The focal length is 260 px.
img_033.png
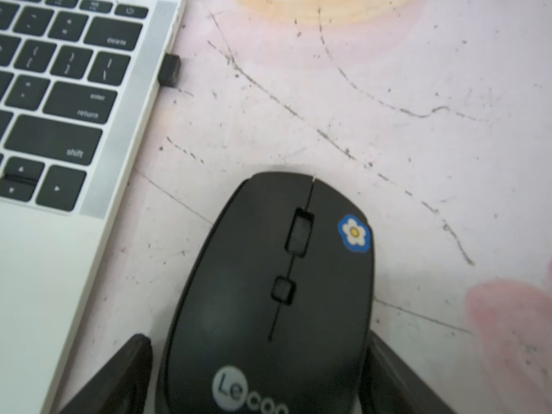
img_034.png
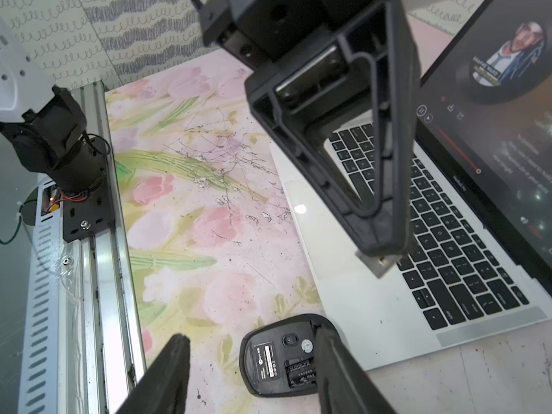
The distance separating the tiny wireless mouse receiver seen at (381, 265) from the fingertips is 5.7 centimetres.
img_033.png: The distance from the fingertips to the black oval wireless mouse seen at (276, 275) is 3.1 centimetres.
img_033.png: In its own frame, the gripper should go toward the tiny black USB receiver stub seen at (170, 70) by 3.8 centimetres to the left and 8.1 centimetres up.
